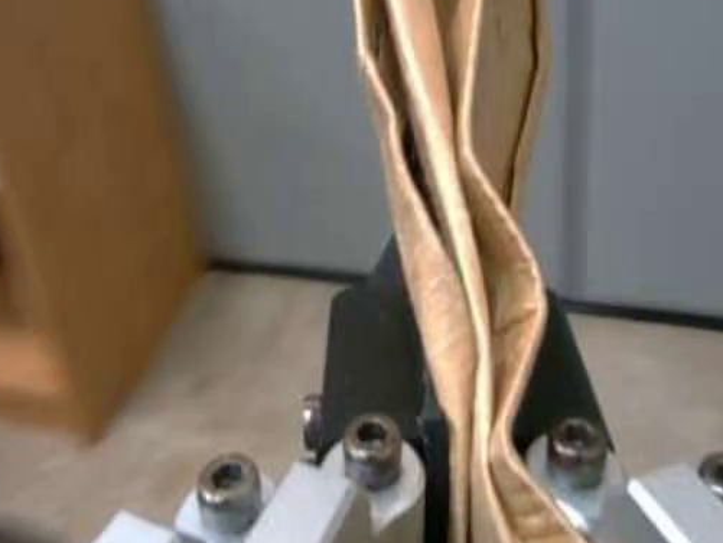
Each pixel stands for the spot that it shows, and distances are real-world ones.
How far is the spot at pixel (104, 124) away from the spot at pixel (100, 139)? A rough figure will do.
15mm
The spot at pixel (100, 139) is it farther from camera than the spot at pixel (211, 332)?
(1) Yes (2) No
2
How far are the spot at pixel (211, 204) and the spot at pixel (322, 223) from each other?
(1) 174mm (2) 247mm (3) 123mm (4) 87mm
1
How far apart are the spot at pixel (211, 332) and the spot at pixel (303, 263) in real space, point to point?
(1) 147mm (2) 460mm (3) 260mm
1
what is distance of the spot at pixel (211, 204) to the camera
(1) 1454mm (2) 1024mm
2
